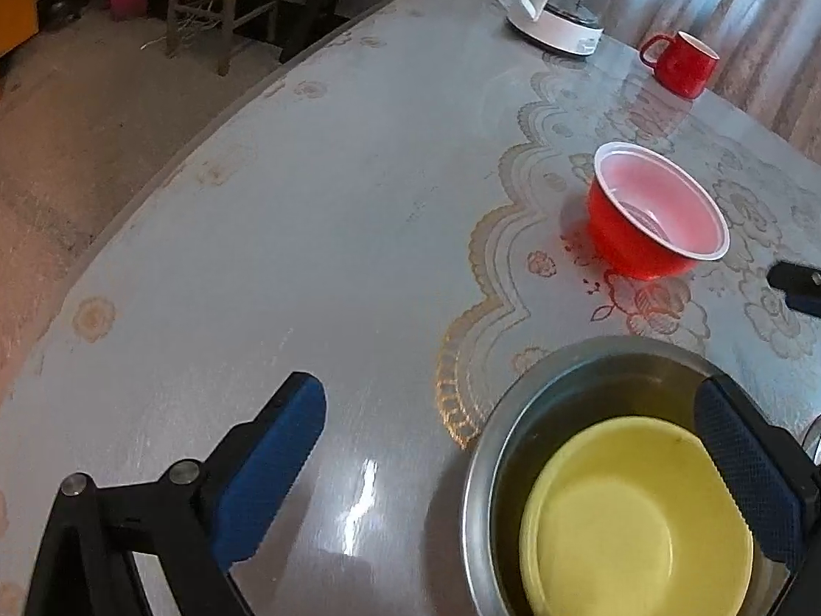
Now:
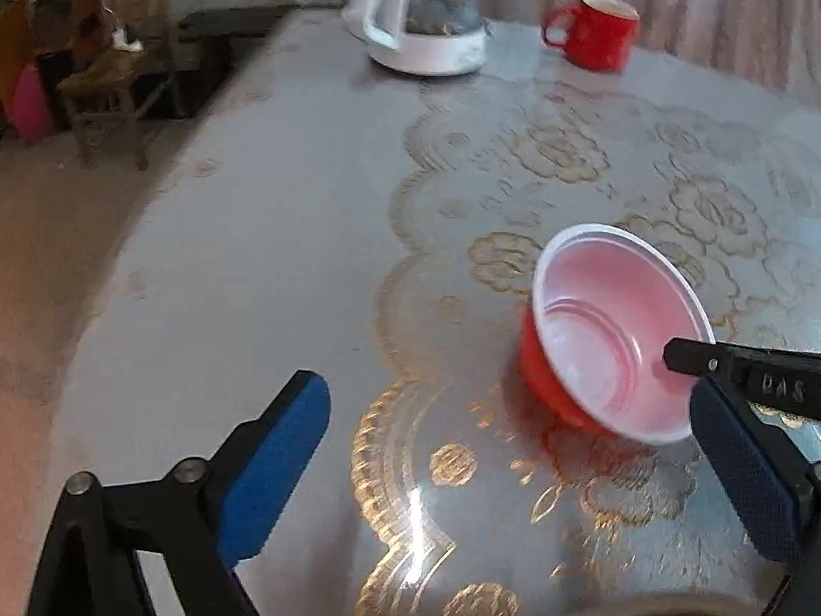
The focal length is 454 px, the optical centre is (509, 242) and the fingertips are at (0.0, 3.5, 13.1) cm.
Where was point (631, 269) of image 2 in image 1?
[674, 187]
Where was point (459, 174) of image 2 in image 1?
[568, 115]
